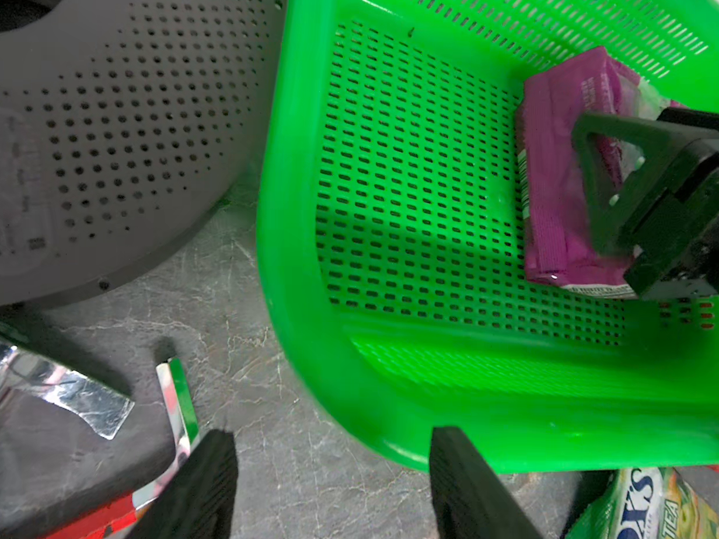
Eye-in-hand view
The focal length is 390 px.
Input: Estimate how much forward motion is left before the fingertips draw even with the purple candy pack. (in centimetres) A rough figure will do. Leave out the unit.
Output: 20
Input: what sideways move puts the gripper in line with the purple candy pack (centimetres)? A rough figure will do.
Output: right: 17
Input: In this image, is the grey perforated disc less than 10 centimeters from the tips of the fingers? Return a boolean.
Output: false
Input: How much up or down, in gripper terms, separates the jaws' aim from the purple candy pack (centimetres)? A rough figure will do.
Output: up: 5
